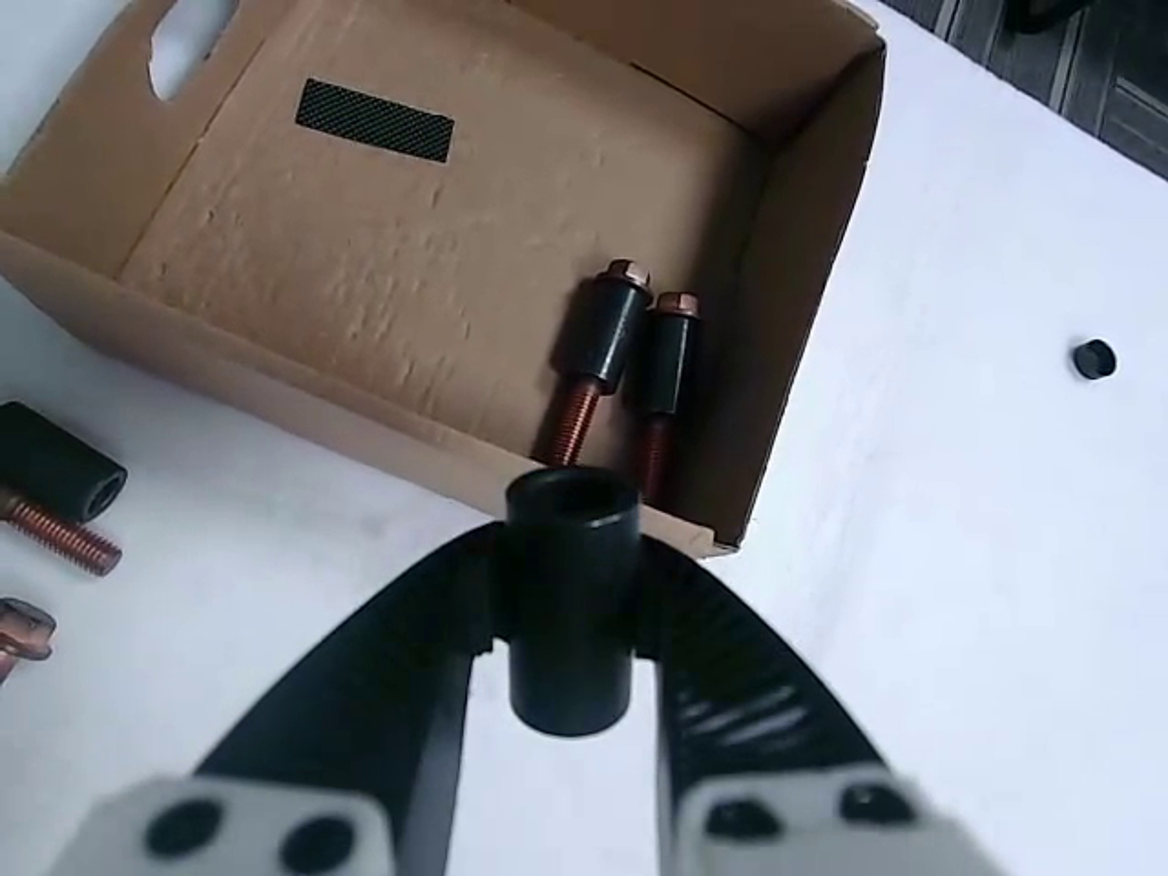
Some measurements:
(1) Whats the length of the black strip
In cm, please.
Solution: 5.0
(2) Please report the distance between the lens and the black strip. In cm, please.
Solution: 27.8
(3) What's the z-distance of the cardboard box from the camera? In cm, please.
Solution: 25.3
